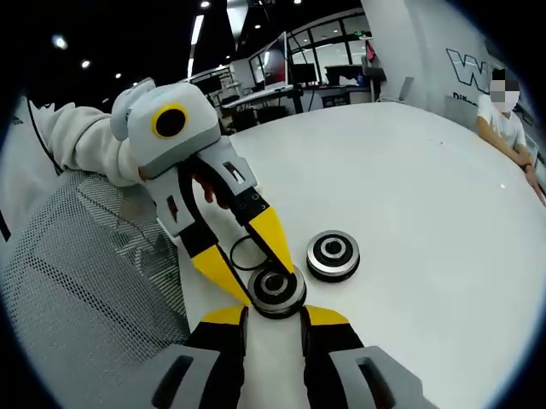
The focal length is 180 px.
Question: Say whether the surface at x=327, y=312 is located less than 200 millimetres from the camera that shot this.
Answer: yes

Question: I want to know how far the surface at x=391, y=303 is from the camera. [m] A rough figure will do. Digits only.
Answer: 0.11

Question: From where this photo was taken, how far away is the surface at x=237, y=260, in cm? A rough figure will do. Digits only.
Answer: 17

